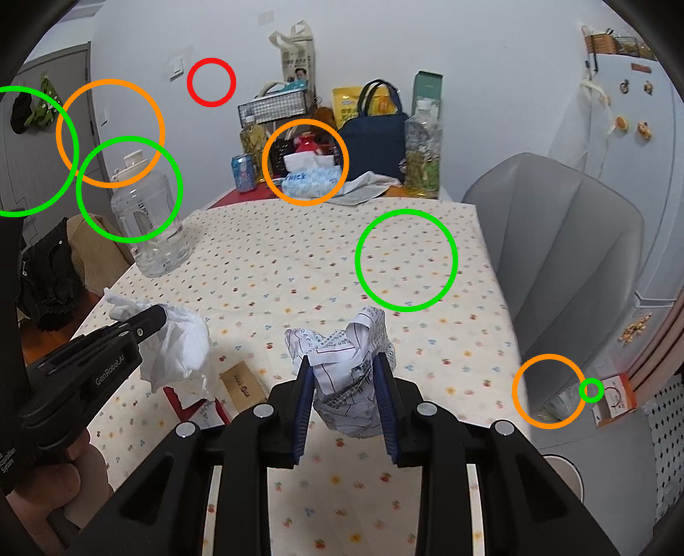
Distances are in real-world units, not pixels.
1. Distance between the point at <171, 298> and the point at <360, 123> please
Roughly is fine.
581 mm
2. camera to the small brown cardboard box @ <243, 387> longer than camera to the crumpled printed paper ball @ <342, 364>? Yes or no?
Yes
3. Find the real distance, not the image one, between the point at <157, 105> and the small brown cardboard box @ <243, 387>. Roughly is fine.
1439 mm
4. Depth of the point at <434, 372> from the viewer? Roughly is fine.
228 mm
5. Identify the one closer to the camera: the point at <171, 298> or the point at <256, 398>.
The point at <256, 398>
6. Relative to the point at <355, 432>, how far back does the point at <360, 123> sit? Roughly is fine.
445 mm
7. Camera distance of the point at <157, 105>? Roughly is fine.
799 mm
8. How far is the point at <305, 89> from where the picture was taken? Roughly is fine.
667 mm
